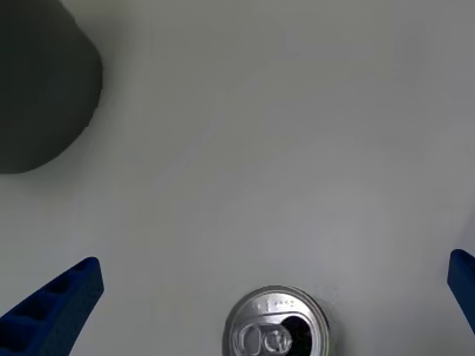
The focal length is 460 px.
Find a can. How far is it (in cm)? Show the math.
Position in the image: (266, 342)
Edges: (223, 343), (334, 343)
Apparent size = 334 - 223 = 111 px
Real size: about 5.4 cm
Depth = focal length * real size / apparent size = 460 * 5.4 / 111 = 22.4 cm
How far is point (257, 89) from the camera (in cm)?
39.2
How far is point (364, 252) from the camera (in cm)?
33.0
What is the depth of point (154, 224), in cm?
36.7
